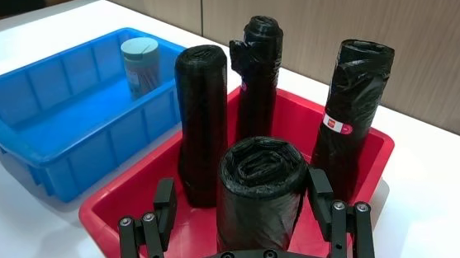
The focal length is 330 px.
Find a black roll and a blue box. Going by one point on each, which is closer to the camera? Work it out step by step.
Black roll: at (261, 189), depth ≈ 15.1 cm
Blue box: at (38, 107), depth ≈ 42.6 cm
Depths: 15.1 < 42.6
Answer: black roll
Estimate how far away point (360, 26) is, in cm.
45.6
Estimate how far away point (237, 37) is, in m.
0.605
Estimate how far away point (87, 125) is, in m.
0.422
